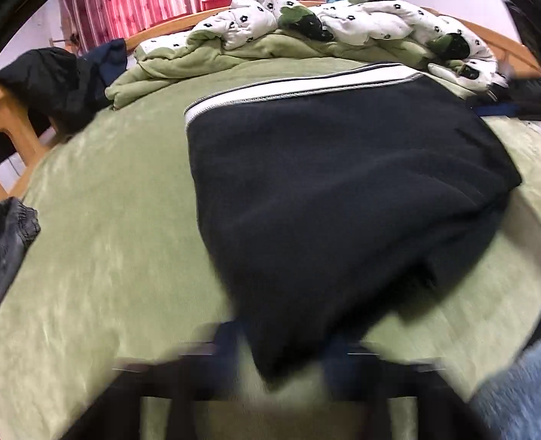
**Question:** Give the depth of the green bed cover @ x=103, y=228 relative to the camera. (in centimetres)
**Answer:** 21.0 centimetres, roughly.

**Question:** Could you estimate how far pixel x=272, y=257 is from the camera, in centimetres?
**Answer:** Looks like 11.5 centimetres.

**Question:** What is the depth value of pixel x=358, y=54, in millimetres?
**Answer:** It's roughly 626 millimetres from the lens.

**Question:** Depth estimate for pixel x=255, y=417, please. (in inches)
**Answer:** Somewhere near 3.6 inches.

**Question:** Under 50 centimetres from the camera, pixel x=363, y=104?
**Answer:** yes

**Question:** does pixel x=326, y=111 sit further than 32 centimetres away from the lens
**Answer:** no

